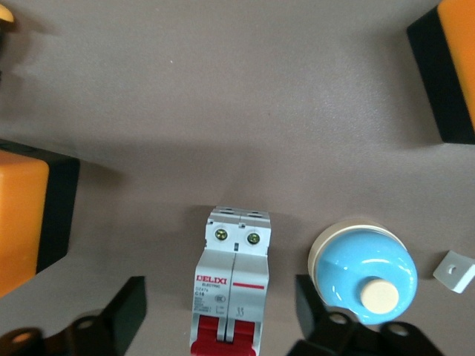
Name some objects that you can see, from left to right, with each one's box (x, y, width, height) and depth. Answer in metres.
- yellow and black object: [0, 139, 79, 158], 0.164 m
- white circuit breaker: [190, 206, 81, 150], 0.138 m
- blue round bell: [312, 227, 105, 97], 0.159 m
- small white plastic block: [361, 279, 38, 35], 0.156 m
- yellow and black object: [407, 0, 68, 144], 0.144 m
- small white plastic block: [433, 251, 42, 43], 0.181 m

